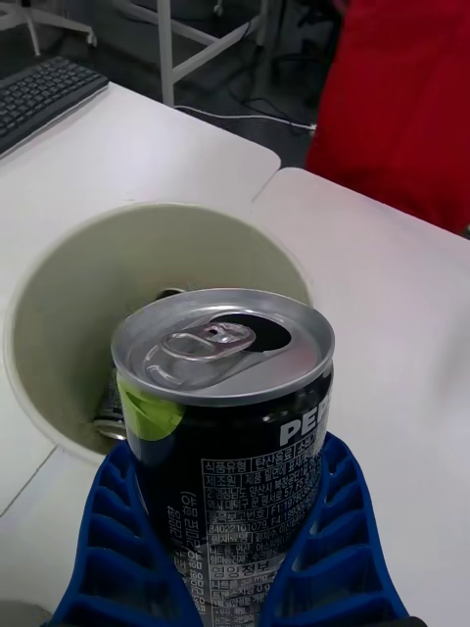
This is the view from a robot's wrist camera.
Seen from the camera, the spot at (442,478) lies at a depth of 43 cm.
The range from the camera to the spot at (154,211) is 31 cm.
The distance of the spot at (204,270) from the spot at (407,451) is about 32 cm.
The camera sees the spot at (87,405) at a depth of 36 cm.
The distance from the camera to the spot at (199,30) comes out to 229 cm.
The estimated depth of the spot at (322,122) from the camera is 72 cm.
